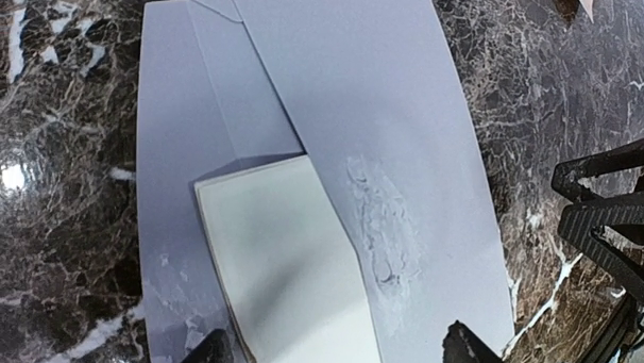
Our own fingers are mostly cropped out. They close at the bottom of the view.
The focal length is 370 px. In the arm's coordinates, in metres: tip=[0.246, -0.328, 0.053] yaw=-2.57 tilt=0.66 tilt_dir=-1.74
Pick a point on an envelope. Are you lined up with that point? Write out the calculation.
Envelope: pixel (329, 66)
Going straight down, the gripper lands at: (290, 304)
Gap right in the picture: about 0.018 m
Gap up in the picture: about 0.089 m
Picture right, in the arm's axes = (cos(yaw), sin(yaw)) = (cos(-2.57), sin(-2.57)) = (-0.841, -0.541)
Picture up, in the arm's axes = (-sin(yaw), cos(yaw)) = (0.541, -0.841)
Move = gap right * picture right + gap up * picture up = 0.018 * (-0.841, -0.541) + 0.089 * (0.541, -0.841) = (0.033, -0.085) m
Target = tip + move = (0.246, -0.328) + (0.033, -0.085) = (0.279, -0.413) m
Length of the move = sqrt(0.033^2 + (-0.085)^2) = 0.091 m
Lined up (within 0.02 m)? 0.091 >= 0.02, so no
